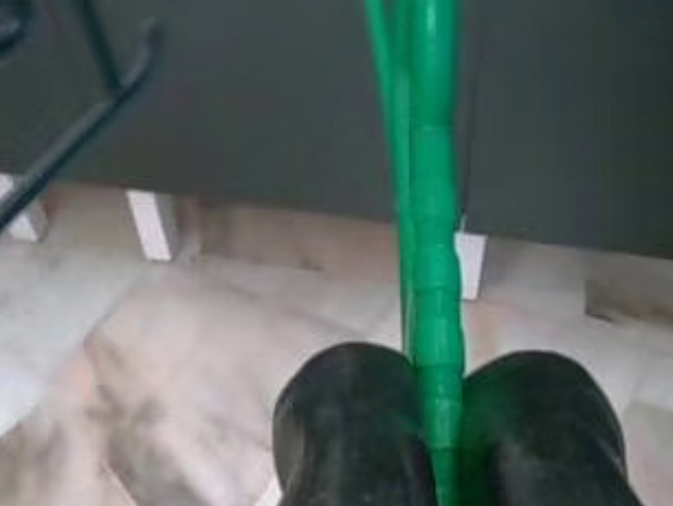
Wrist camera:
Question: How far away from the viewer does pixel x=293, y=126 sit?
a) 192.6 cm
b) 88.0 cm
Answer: b

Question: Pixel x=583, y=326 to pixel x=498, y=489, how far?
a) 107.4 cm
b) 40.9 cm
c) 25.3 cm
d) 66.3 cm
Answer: a

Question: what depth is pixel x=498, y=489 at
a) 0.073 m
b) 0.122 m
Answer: a

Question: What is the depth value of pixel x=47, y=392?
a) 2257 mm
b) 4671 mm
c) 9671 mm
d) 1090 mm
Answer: d

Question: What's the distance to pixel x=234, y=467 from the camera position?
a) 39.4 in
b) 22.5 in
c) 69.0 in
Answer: a

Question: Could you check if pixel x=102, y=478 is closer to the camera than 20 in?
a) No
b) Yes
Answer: a

